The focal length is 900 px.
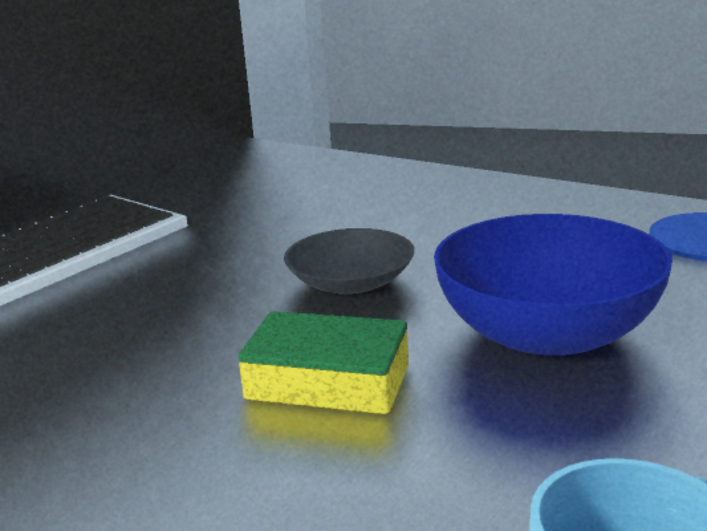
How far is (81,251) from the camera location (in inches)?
32.50

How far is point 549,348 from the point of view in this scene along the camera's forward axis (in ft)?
1.98

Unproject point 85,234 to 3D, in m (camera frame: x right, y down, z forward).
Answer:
(-0.264, -0.031, 0.862)

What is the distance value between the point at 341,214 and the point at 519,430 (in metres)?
0.41

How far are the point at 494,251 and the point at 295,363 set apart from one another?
21.3cm

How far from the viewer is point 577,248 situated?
0.71 m

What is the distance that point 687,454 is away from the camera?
1.730ft

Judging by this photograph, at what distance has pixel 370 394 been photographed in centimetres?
57.3

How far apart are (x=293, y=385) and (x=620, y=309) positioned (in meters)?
0.21

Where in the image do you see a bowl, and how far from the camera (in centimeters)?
(349, 259), 79.4 centimeters

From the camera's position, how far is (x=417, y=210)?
90.9 cm

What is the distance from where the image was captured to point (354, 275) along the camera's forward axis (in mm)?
767

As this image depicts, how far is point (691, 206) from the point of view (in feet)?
2.86

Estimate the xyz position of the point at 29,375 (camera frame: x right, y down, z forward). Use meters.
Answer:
(-0.241, 0.082, 0.650)
